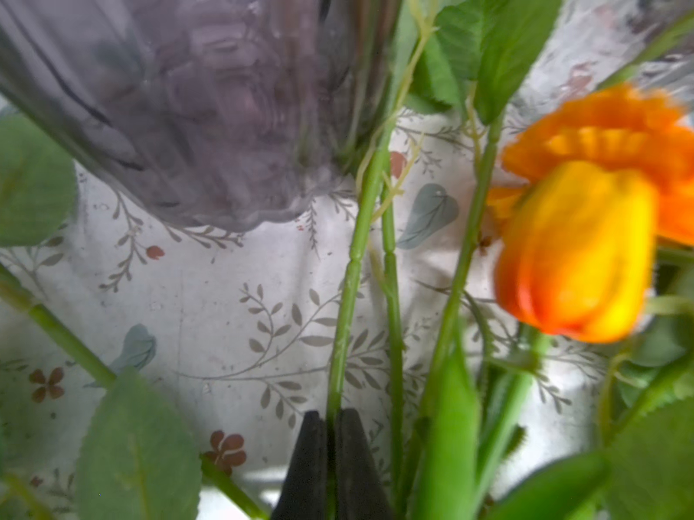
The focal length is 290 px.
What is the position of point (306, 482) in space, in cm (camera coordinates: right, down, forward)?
(-0.9, 4.7, 6.5)

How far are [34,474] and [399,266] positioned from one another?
0.15m

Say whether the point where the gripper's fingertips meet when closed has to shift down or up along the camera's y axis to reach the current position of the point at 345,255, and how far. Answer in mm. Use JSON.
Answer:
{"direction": "up", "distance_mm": 52}

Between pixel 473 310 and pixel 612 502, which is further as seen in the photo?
pixel 473 310

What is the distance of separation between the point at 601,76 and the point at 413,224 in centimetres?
10.8

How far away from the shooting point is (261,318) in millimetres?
113

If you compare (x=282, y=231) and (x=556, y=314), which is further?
(x=282, y=231)

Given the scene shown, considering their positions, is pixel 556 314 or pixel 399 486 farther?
pixel 399 486

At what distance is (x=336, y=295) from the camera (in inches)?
4.70

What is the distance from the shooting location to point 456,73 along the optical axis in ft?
0.41

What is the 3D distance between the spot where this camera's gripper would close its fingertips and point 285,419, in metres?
0.03

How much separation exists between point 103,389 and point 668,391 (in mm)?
194

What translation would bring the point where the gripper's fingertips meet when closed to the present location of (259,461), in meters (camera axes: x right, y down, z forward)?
(-0.027, 0.022, 0.015)

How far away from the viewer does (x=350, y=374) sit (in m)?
0.12

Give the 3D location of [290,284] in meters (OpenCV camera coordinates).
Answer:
(-0.023, 0.009, 0.116)

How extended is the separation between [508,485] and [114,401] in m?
0.15

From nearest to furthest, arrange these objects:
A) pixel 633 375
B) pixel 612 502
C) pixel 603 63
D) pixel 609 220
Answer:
pixel 609 220 → pixel 612 502 → pixel 633 375 → pixel 603 63

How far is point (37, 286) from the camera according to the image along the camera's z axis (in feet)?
0.32

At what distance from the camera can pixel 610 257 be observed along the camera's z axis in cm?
6.9

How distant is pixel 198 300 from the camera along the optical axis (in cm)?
10.9

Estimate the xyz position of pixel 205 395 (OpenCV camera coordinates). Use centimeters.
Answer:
(-5.4, 4.8, 10.8)

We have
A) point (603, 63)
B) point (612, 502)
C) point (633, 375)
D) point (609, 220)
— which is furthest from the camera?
point (603, 63)

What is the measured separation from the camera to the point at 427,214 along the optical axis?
0.421 feet

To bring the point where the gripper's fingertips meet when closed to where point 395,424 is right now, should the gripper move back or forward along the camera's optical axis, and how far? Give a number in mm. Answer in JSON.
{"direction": "forward", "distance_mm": 24}

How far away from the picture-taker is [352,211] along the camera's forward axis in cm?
12.3

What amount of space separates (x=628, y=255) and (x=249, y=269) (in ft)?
0.36
